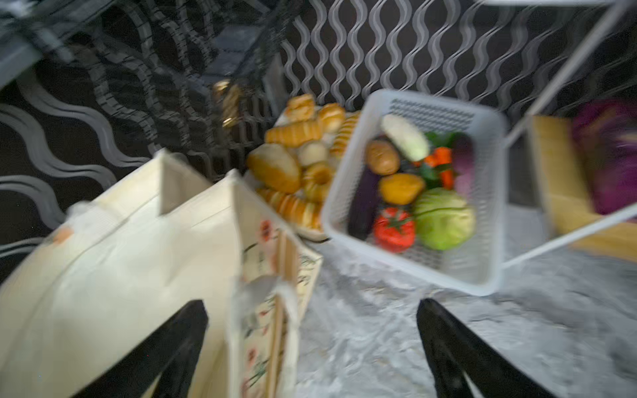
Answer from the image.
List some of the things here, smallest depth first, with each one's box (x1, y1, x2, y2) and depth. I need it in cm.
1. white plastic basket: [321, 90, 508, 296], 34.1 cm
2. green cabbage: [412, 188, 476, 250], 36.3 cm
3. red tomato: [373, 207, 415, 253], 38.8 cm
4. yellow vegetable: [379, 173, 425, 205], 43.0 cm
5. purple eggplant: [347, 167, 381, 240], 44.2 cm
6. brown potato: [366, 140, 400, 175], 44.3 cm
7. orange carrot: [439, 169, 454, 190], 44.5 cm
8. purple eggplant: [452, 133, 474, 198], 45.1 cm
9. bread: [256, 188, 327, 241], 45.4 cm
10. orange carrot: [434, 147, 452, 165], 47.4 cm
11. bread: [302, 162, 334, 203], 47.7 cm
12. bread: [246, 144, 301, 193], 48.3 cm
13. bread: [297, 140, 329, 168], 51.2 cm
14. bread: [330, 111, 360, 159], 52.9 cm
15. bread: [265, 120, 323, 148], 55.0 cm
16. bread: [318, 103, 345, 134], 55.7 cm
17. bread: [285, 94, 316, 123], 58.3 cm

